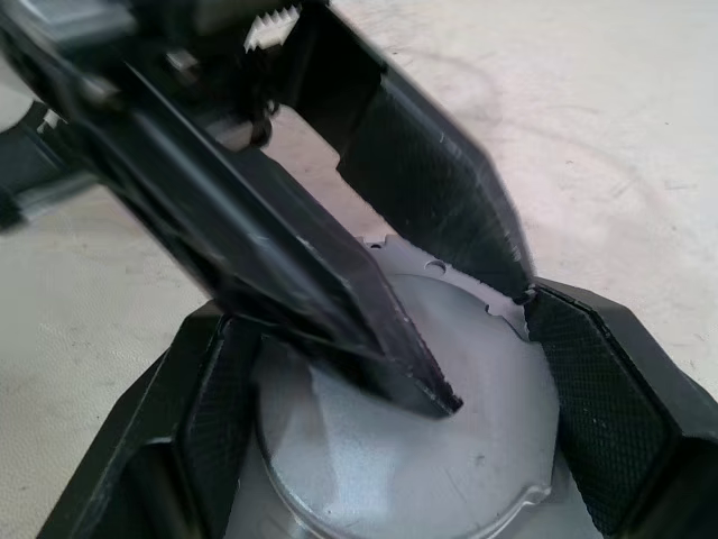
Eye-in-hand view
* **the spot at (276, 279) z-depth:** 6.2 cm
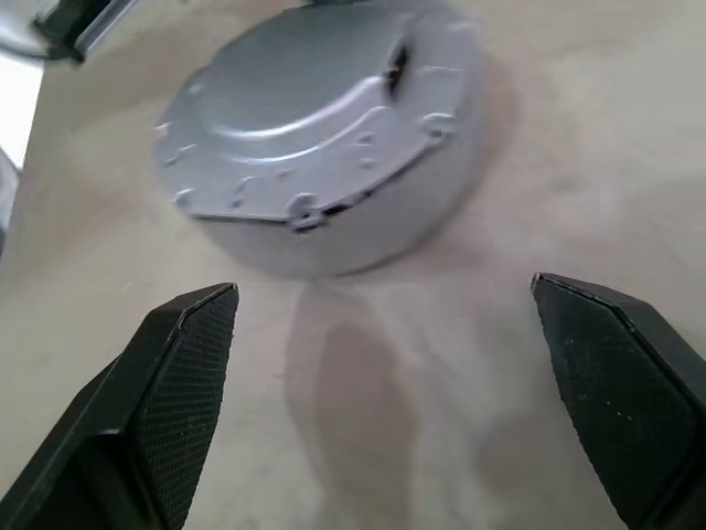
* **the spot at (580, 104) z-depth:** 12.6 cm
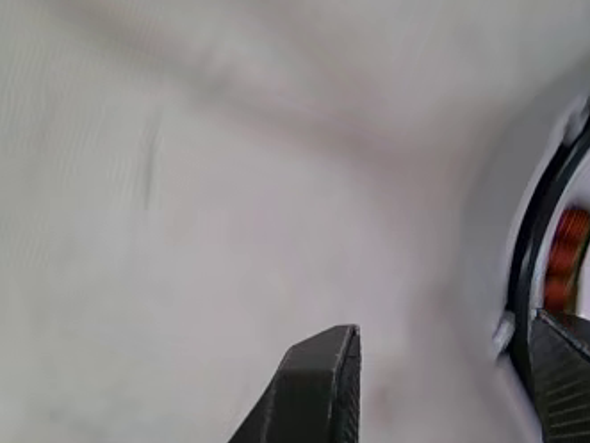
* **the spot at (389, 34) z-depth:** 13.5 cm
